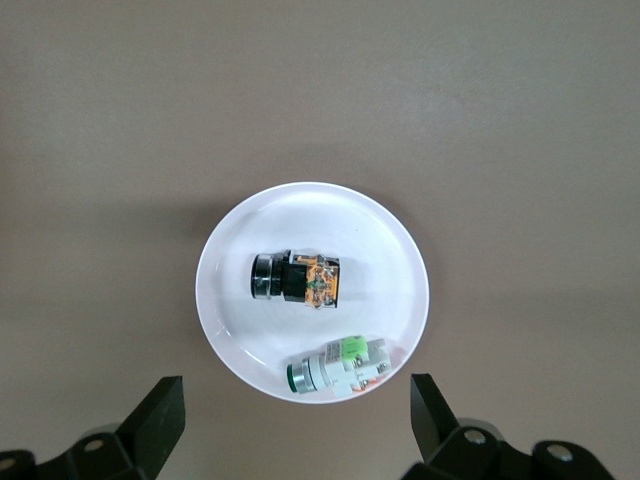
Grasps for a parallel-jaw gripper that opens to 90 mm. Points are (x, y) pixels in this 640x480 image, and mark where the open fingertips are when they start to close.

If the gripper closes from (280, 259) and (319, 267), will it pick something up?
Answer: No

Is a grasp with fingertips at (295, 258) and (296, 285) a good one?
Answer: No

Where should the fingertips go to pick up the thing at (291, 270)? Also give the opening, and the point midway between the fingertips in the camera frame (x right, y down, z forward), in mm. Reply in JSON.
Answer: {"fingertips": [[294, 306], [303, 237]], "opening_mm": 58, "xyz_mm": [-19, 25, 311]}

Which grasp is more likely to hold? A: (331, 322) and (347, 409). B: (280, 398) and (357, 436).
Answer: A

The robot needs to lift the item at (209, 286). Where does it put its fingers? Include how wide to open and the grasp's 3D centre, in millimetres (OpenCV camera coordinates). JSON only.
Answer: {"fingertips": [[316, 336], [397, 377]], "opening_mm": 77, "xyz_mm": [29, 96, 323]}

